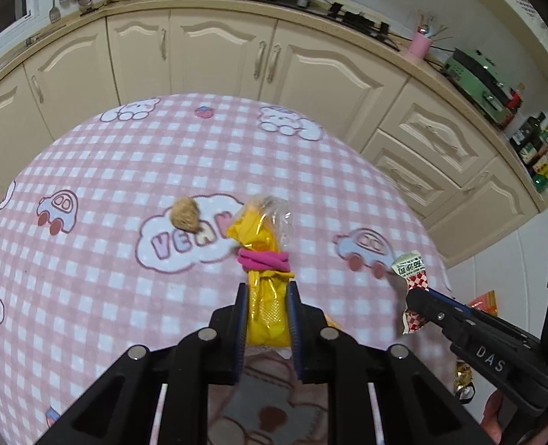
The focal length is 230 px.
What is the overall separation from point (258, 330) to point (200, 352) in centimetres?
4.8

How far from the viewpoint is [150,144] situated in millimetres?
205

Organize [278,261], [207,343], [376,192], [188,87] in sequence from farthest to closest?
[188,87], [376,192], [278,261], [207,343]

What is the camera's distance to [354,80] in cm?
56.2

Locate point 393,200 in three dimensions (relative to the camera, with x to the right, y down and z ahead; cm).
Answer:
(13.6, -2.6, 23.8)

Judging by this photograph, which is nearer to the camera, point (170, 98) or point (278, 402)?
point (278, 402)

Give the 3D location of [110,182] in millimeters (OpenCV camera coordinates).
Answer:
(-153, -39, 175)

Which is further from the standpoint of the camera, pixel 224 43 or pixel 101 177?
pixel 224 43

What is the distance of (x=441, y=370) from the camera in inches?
5.92

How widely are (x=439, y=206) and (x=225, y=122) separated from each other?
2.962 feet

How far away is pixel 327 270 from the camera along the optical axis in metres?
0.179

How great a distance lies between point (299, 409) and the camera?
12.2 cm

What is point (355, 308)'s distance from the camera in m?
0.169

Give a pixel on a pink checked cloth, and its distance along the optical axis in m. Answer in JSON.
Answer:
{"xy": [114, 190], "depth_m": 0.172}

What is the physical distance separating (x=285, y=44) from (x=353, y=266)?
66.9 cm

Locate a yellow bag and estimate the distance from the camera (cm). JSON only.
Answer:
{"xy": [264, 281], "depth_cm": 11.9}

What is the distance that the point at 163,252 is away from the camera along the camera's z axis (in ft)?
0.518

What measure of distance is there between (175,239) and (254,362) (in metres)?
0.107

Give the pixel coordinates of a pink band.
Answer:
(264, 261)

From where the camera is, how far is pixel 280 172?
218 mm
